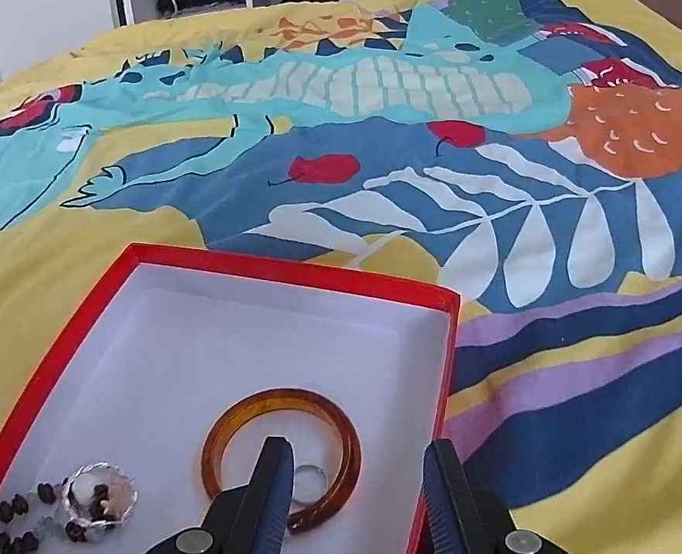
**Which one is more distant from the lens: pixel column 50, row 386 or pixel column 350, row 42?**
Pixel column 350, row 42

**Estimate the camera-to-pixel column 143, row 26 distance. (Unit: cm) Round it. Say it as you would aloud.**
Ninety-five centimetres

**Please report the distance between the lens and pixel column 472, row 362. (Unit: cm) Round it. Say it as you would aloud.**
Twenty-five centimetres

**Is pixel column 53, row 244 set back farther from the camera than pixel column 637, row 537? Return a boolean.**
True

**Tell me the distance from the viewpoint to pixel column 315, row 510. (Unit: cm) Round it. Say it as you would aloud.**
Nineteen centimetres

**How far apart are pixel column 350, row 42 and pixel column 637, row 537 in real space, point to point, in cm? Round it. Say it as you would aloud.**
Seventy-six centimetres

